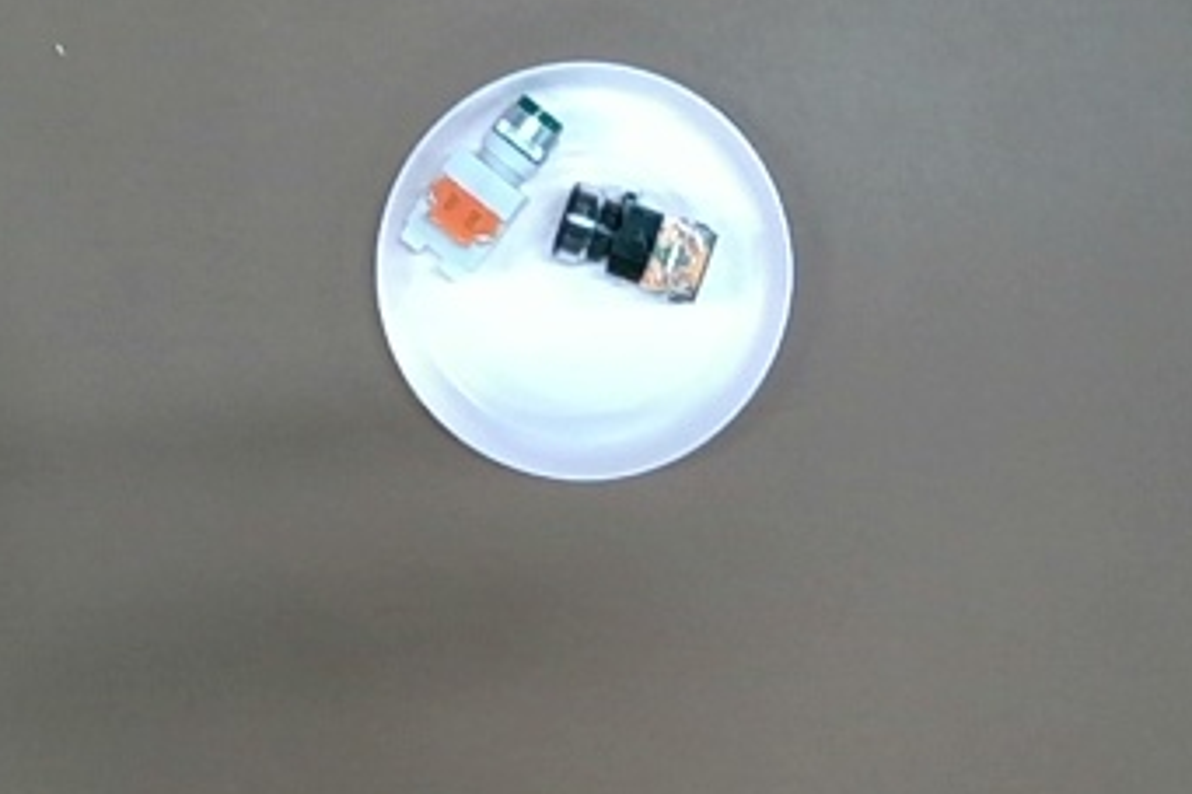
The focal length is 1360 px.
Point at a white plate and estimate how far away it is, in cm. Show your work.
Position in the image: (564, 369)
Endpoints: (583, 64), (583, 477)
Span in the image = 477 - 64 = 413 px
Physical span: about 18.4 cm
Depth = focal length * physical span / span in the image = 1360 * 18.4 / 413 = 60.6 cm
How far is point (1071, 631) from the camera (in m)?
0.64
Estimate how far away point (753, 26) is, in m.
0.60
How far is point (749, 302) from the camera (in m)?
0.61
